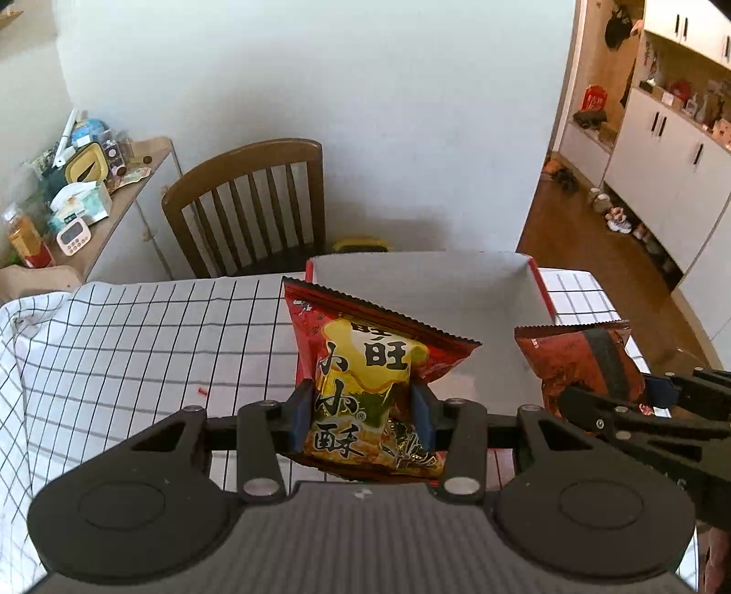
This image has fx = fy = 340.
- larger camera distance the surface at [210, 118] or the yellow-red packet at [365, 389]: The surface at [210, 118]
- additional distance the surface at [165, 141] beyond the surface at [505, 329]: 40.6 centimetres
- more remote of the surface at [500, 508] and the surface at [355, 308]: The surface at [355, 308]
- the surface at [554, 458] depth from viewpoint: 6.3 centimetres
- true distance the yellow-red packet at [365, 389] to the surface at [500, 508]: 8.5 centimetres
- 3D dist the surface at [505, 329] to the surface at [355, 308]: 36.6 centimetres
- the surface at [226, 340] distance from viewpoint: 44.5 centimetres
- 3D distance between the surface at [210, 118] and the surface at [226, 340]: 78.1 centimetres
